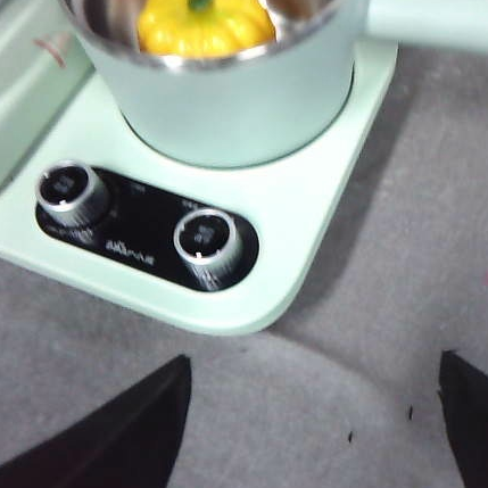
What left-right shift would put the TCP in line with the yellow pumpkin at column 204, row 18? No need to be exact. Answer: 6 centimeters to the left.
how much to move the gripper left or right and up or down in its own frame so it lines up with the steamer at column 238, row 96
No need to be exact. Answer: 4 centimeters to the left and 5 centimeters up.
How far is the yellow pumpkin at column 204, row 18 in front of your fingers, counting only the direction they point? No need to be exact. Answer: About 21 centimeters.
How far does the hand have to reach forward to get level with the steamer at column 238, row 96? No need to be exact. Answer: About 16 centimeters.
